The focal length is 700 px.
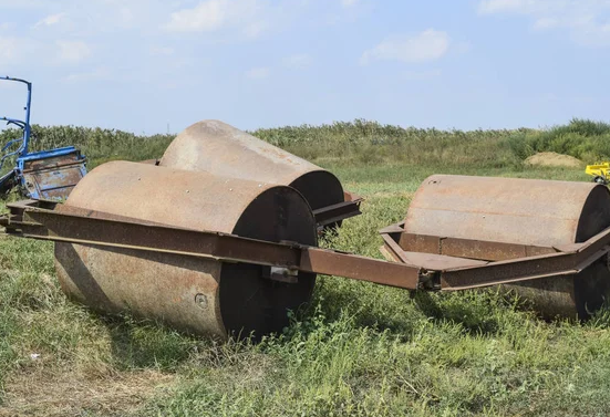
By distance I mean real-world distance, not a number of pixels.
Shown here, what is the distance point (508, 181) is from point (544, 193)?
414 mm

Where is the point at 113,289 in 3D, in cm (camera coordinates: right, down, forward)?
(-134, 56, 492)

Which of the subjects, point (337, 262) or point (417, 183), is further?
point (417, 183)

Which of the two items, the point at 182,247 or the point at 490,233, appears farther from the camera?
the point at 490,233

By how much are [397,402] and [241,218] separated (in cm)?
150

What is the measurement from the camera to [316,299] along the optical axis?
18.1 ft

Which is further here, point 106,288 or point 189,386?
point 106,288

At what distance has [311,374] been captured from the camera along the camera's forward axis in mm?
4161

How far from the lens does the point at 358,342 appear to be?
465 centimetres

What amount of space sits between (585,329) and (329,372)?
8.28 ft

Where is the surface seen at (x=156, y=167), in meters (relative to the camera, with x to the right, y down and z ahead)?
(-1.13, -0.31, 5.34)

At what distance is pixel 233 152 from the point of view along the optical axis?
7192mm

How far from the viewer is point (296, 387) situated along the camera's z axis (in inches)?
157

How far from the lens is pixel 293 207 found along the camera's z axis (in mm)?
5004

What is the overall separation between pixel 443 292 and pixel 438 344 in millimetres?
1227

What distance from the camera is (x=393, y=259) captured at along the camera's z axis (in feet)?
18.7

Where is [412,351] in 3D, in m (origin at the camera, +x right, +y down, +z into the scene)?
(0.70, 0.93, 4.60)

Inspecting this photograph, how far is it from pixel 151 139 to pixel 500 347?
2485 centimetres

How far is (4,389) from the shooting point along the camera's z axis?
164 inches

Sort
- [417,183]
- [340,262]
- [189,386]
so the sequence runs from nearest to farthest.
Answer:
[189,386], [340,262], [417,183]

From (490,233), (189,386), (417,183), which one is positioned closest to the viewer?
(189,386)

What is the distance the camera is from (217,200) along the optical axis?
4.63m

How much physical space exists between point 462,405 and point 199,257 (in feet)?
5.86
